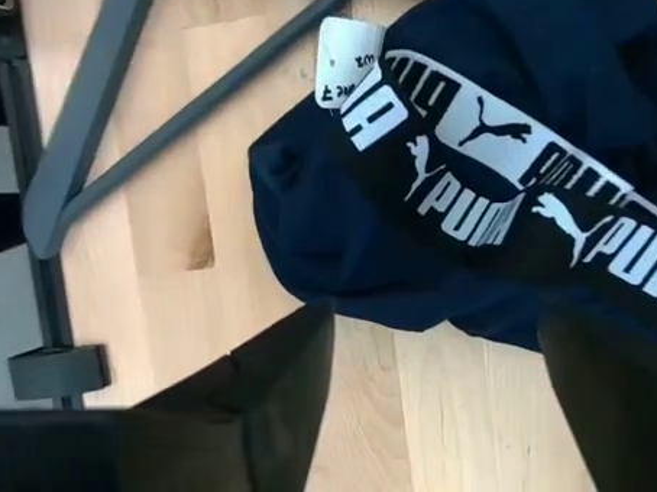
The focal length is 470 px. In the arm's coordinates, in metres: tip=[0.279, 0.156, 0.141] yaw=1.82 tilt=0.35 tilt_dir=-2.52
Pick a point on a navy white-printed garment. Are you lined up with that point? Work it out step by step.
Navy white-printed garment: pixel (505, 188)
Spot straight below the gripper: (443, 271)
Gap right in the image: about 0.029 m
Gap up in the image: about 0.037 m
Image right, in the arm's axes = (cos(yaw), sin(yaw)) = (cos(1.82), sin(1.82)) = (-0.247, 0.969)
Image up, in the arm's axes = (-sin(yaw), cos(yaw)) = (-0.969, -0.247)
Move = gap right * image right + gap up * image up = 0.029 * (-0.247, 0.969) + 0.037 * (-0.969, -0.247) = (-0.043, 0.019) m
Goal = tip + move = (0.279, 0.156) + (-0.043, 0.019) = (0.236, 0.175) m
Length of the move = sqrt((-0.043)^2 + 0.019^2) = 0.047 m
Lined up (within 0.02 m)? 0.047 >= 0.02, so no
